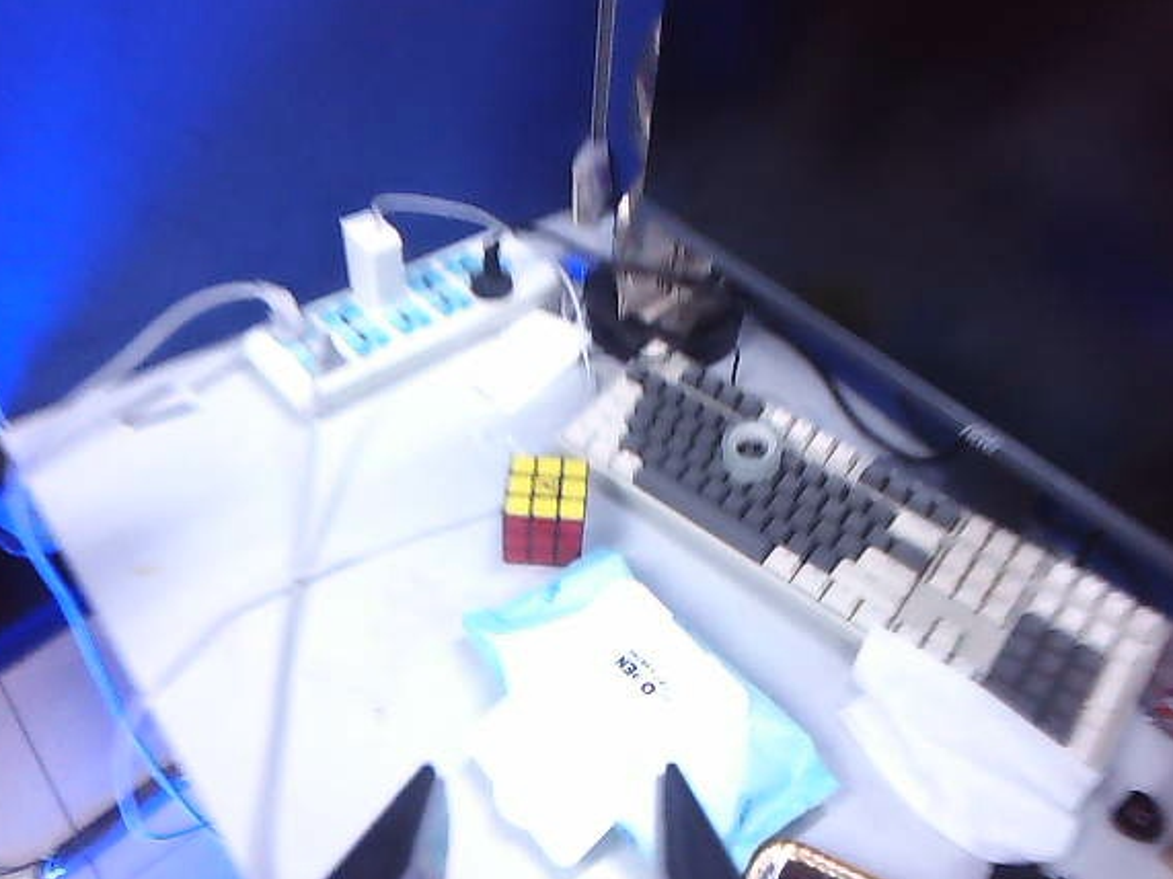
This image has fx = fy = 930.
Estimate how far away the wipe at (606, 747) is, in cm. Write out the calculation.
Physical span ≈ 14.3 cm
Opposite edges: (528, 830), (701, 649)
Span in pixels = sqrt((701 - 528)^2 + (830 - 649)^2) = 250 px
Depth = focal length * physical span / span in pixels = 930 * 14.3 / 250 = 53.2 cm
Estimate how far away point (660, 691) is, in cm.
56.2
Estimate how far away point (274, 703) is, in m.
0.594
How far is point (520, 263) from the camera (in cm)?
89.0
